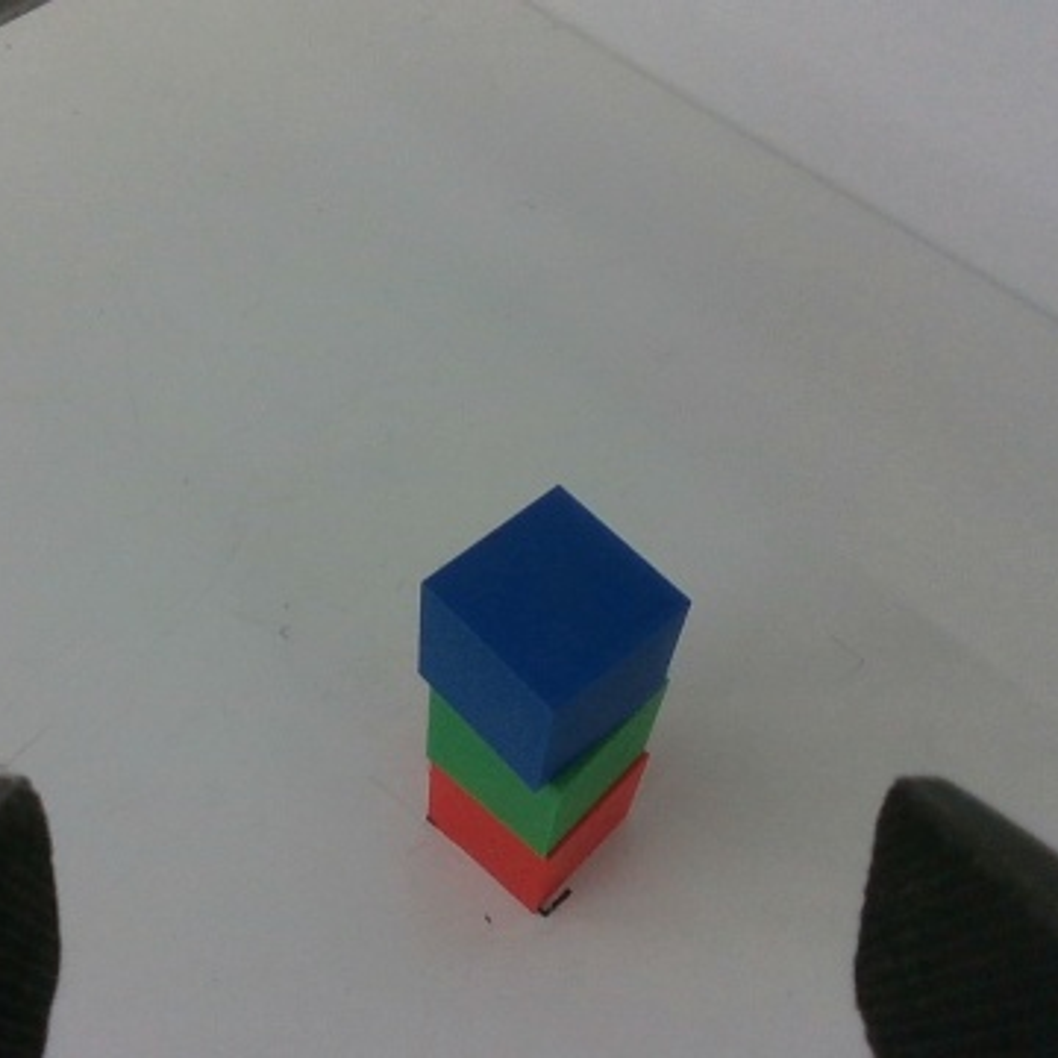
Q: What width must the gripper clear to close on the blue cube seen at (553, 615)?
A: 6.5 cm
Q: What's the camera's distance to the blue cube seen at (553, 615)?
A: 33.8 cm
